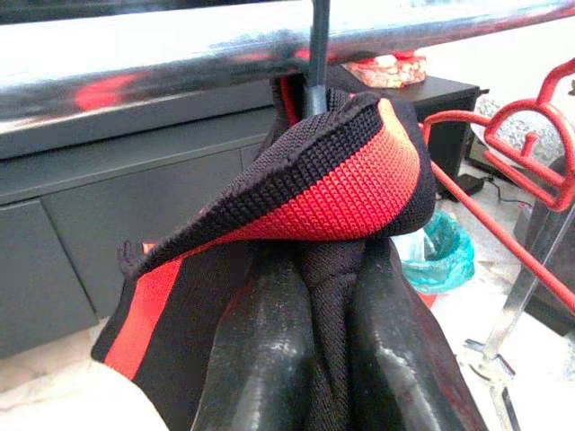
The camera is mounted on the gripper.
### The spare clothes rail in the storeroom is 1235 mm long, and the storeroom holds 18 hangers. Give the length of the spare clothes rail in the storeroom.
The spare clothes rail is 1235 mm long.

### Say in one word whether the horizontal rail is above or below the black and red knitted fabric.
Above

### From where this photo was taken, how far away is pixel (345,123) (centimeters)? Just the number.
6.4

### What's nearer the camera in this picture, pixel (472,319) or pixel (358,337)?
pixel (358,337)

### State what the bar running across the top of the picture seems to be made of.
Shiny metal

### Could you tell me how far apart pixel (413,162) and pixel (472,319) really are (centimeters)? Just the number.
97.0

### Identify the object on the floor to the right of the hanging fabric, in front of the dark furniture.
It is a bin lined with a turquoise bag.

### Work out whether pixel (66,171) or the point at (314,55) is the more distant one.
pixel (66,171)

